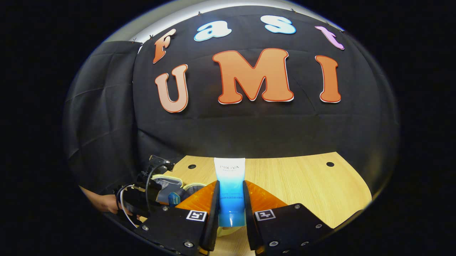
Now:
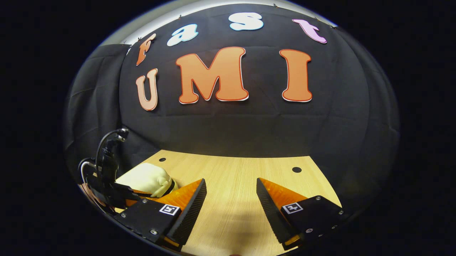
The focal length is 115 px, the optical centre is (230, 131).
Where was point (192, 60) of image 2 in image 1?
[233, 57]
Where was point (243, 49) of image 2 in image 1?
[285, 52]
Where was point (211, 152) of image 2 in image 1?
[249, 154]
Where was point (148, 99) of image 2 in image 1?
[174, 100]
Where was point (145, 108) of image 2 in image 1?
[169, 110]
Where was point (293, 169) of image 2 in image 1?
[327, 164]
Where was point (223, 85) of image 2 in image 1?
[270, 85]
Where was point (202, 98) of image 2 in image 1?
[247, 98]
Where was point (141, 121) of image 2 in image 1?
[164, 125]
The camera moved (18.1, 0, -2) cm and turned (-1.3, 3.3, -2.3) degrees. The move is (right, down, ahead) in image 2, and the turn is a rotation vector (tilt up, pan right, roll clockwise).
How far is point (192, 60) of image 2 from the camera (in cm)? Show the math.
In image 1: (233, 57)
Lens distortion: too large to triangulate
Depth: about 42.9 cm
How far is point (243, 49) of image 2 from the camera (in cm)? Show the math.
In image 1: (285, 52)
Lens distortion: too large to triangulate
Depth: about 37.1 cm
